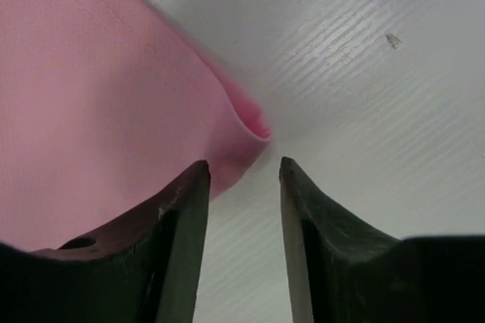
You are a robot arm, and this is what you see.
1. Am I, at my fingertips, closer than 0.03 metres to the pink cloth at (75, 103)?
no
